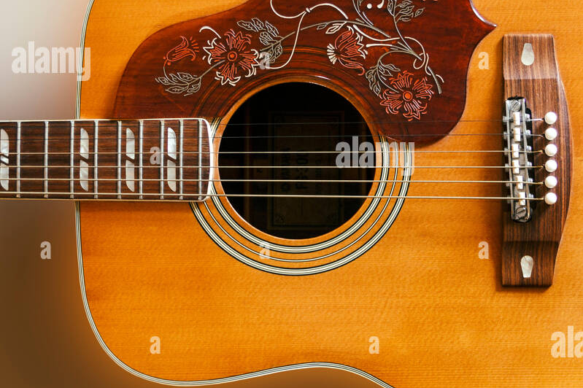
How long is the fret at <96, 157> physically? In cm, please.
4.9 cm
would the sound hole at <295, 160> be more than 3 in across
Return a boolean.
True
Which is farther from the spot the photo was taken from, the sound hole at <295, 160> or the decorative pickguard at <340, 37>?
The sound hole
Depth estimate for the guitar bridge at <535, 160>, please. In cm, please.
35.1 cm
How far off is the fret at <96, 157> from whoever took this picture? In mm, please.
361 mm
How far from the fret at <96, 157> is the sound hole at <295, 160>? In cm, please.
13.2 cm
